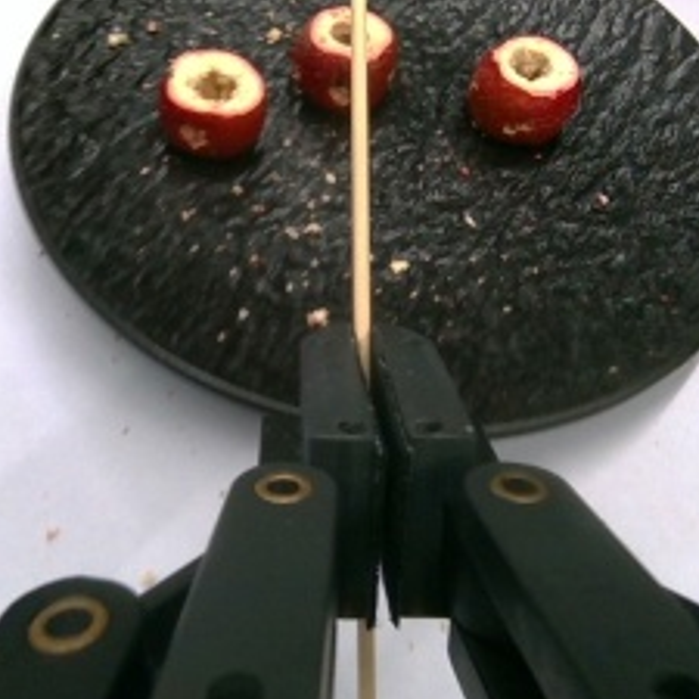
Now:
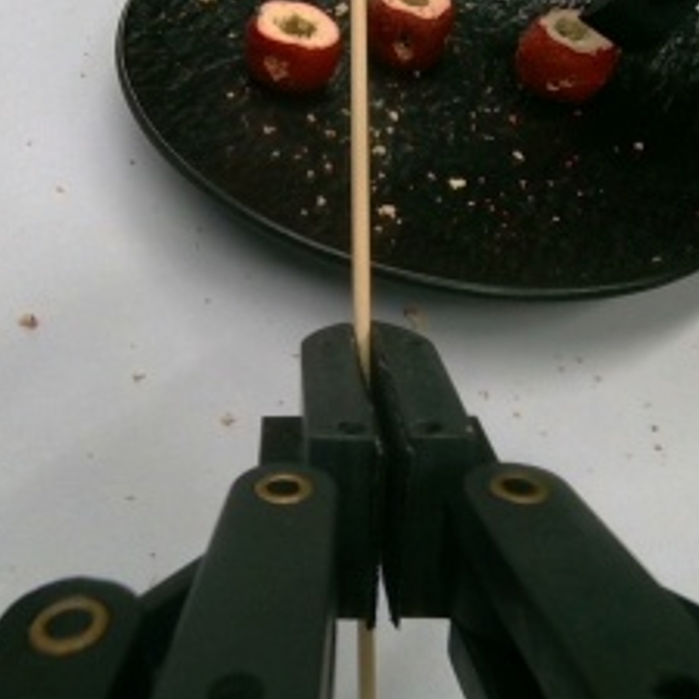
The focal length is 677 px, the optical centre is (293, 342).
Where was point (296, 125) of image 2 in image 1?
[220, 202]
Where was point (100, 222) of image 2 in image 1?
[7, 336]
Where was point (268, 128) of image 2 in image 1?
[187, 213]
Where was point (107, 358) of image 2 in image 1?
[17, 513]
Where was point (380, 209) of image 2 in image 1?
[310, 315]
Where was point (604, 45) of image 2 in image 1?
[565, 83]
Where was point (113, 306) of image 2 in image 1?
[23, 445]
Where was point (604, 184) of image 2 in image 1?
[563, 255]
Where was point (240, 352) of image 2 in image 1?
[162, 494]
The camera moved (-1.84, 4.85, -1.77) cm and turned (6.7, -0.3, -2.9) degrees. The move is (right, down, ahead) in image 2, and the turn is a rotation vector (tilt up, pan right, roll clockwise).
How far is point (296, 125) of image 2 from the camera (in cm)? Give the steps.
In image 1: (220, 202)
Lens distortion: small
Corrected for the turn = (220, 202) rotated by (-6.7, 0.3, 2.9) degrees = (230, 280)
Shift in y = 280 − 125 = 155 px
Pixels from centre = 280 − 342 = -62 px
Depth = (focal length × move down − pixels from centre × move ahead) / shift = (677 × 4.85 − (-62) × (-1.77)) / 155 = (3283.45 − 109.74) / 155 = 3173.71 / 155 = 20.5 cm
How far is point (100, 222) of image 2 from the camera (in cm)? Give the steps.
In image 1: (7, 336)
Lens distortion: small
Corrected for the turn = (7, 336) rotated by (-6.7, 0.3, 2.9) degrees = (9, 401)
Shift in y = 401 − 222 = 179 px
Pixels from centre = 401 − 342 = 59 px
Depth = (focal length × move down − pixels from centre × move ahead) / shift = (677 × 4.85 − 59 × (-1.77)) / 179 = (3283.45 − (-104.43)) / 179 = 3387.88 / 179 = 18.9 cm
